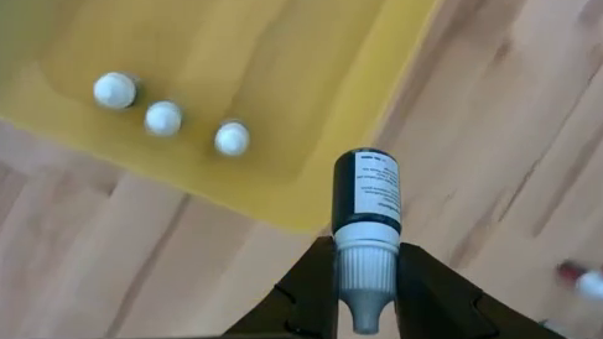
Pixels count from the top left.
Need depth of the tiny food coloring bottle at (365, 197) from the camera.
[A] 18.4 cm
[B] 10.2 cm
[B]
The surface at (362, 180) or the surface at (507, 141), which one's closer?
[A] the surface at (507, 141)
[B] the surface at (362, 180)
[B]
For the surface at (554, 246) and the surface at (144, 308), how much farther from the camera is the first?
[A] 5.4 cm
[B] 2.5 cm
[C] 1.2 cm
[A]
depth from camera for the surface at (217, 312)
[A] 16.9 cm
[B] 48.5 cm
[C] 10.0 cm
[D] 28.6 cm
[D]
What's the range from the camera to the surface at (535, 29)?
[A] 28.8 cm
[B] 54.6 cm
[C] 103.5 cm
[A]
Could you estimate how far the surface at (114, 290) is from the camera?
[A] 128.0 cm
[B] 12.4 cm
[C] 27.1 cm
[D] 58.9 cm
[C]
